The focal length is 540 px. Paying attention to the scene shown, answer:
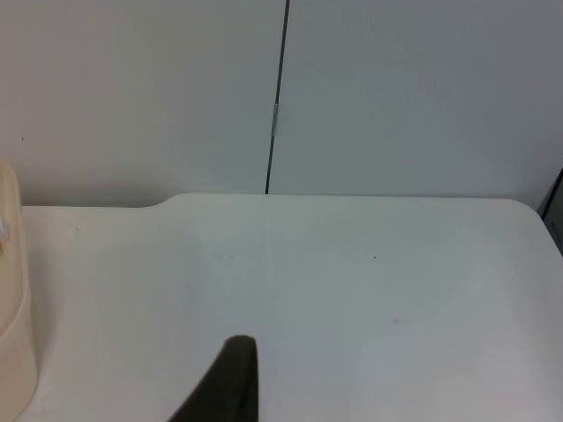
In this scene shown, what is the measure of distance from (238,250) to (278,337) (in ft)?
0.43

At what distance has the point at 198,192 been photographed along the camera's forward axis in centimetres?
72.7

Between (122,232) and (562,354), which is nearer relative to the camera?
(562,354)

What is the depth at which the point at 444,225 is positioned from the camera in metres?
0.73

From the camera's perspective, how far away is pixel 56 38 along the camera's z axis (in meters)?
0.56

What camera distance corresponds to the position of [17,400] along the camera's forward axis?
46.9 cm

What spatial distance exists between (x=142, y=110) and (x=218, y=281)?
21.4 cm

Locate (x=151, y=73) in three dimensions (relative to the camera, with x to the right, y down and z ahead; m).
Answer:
(-0.141, -0.148, 0.597)

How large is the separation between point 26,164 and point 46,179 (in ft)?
0.10

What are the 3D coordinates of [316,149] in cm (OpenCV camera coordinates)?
(4.3, -7.8, 68.9)

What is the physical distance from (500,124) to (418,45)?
0.557 feet

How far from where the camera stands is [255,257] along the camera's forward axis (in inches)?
25.70

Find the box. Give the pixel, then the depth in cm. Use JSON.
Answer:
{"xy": [9, 336], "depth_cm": 40.3}

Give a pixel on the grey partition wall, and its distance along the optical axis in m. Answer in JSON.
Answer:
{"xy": [399, 85], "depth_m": 0.631}

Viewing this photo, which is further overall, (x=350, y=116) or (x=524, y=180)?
(x=524, y=180)

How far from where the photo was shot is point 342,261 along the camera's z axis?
0.66m

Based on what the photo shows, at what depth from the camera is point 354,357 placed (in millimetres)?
564

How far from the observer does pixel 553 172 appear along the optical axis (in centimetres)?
75.6

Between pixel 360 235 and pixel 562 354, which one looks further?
pixel 360 235
